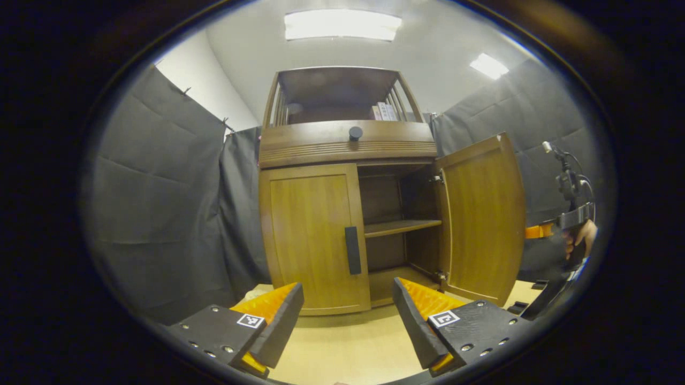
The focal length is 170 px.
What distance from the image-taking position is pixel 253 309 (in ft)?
0.269

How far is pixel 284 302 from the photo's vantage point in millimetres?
101

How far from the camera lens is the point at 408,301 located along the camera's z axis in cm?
9.3

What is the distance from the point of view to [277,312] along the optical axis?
0.282 ft

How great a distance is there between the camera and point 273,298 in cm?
10.3

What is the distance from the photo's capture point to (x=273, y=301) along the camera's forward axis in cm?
9.8
